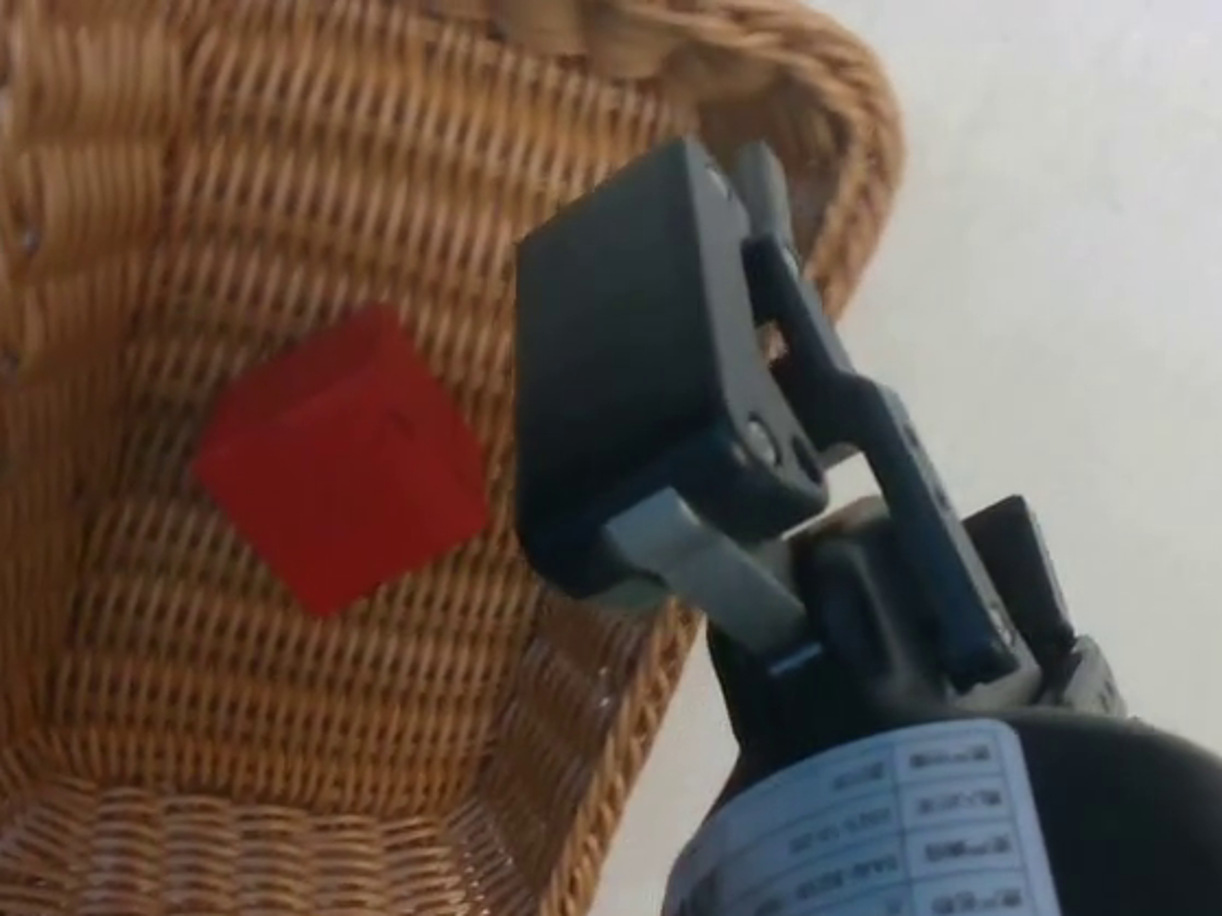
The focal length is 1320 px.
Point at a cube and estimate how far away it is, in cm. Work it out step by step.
Location: (342, 460)
Edges: (275, 357), (406, 572)
Span in pixels = √((406 − 275)² + (572 − 357)²) = 252 px
True span ≈ 6.4 cm
Distance = focal length × true span ÷ span in pixels = 1320 × 6.4 ÷ 252 = 33.5 cm
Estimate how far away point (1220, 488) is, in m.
0.45
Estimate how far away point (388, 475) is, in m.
0.32
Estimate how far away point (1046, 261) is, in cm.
39.6
